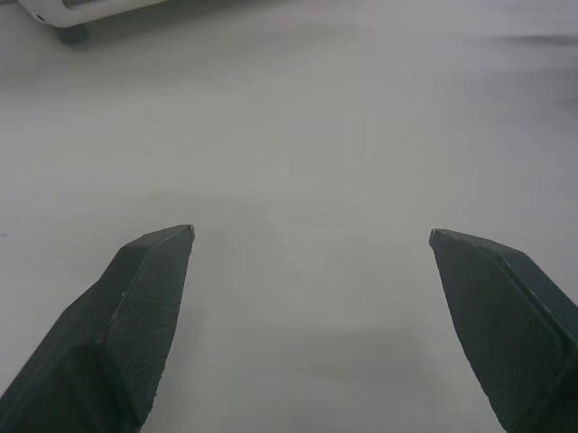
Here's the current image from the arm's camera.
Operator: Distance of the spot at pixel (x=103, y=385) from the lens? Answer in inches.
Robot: approximately 2.3in
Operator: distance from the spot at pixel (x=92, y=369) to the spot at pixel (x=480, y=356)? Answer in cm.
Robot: approximately 7.5cm
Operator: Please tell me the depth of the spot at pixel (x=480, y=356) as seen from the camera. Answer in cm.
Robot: approximately 7.4cm
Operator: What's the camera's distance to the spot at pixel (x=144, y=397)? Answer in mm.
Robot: approximately 66mm
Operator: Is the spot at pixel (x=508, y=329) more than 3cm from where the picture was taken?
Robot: yes
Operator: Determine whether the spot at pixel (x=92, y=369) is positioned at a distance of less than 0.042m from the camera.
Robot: no
